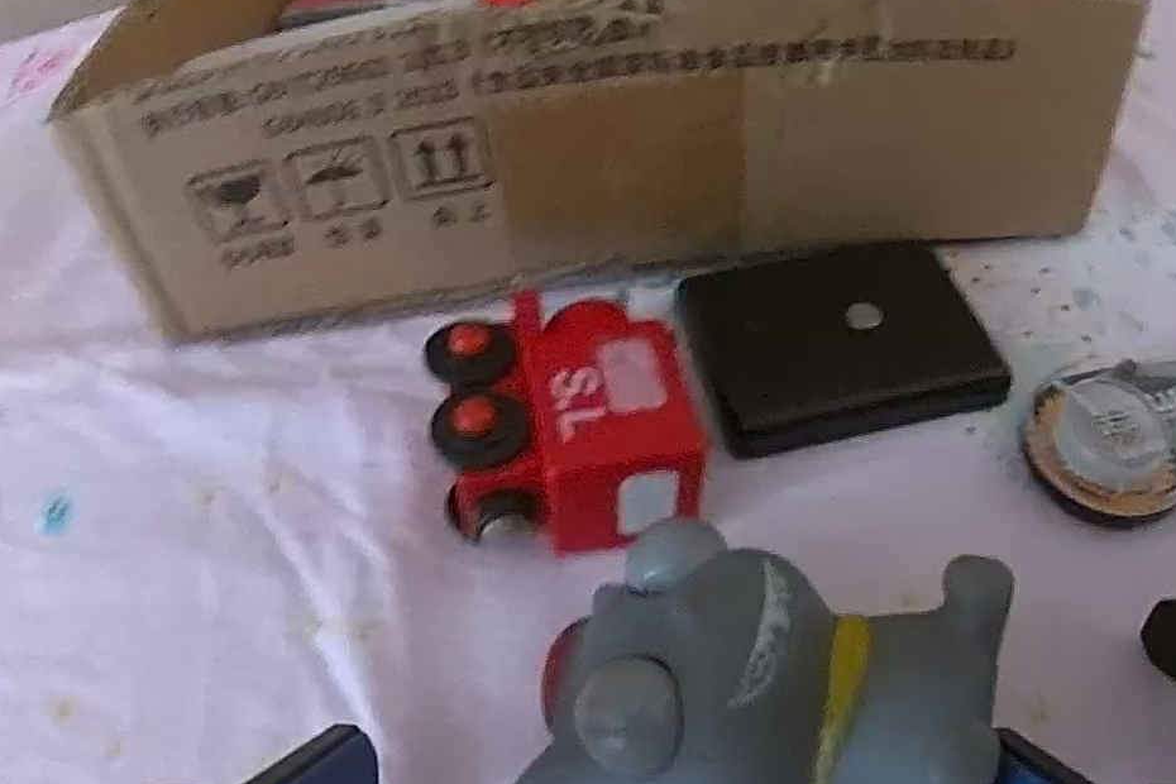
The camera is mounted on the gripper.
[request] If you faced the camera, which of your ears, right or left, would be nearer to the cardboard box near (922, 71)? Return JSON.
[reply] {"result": "left"}
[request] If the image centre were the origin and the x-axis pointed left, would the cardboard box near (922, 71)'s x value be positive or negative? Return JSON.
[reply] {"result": "negative"}
